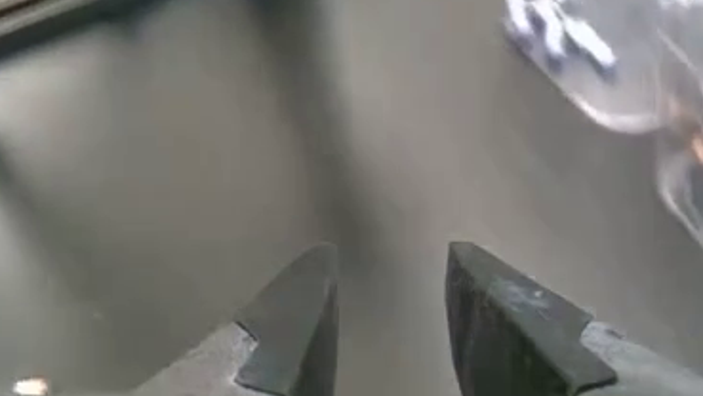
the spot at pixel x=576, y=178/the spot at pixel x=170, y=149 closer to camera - the spot at pixel x=576, y=178
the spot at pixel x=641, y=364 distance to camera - 0.066 meters
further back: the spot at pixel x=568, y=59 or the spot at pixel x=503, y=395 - the spot at pixel x=568, y=59
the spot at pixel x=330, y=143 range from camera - 0.406 meters
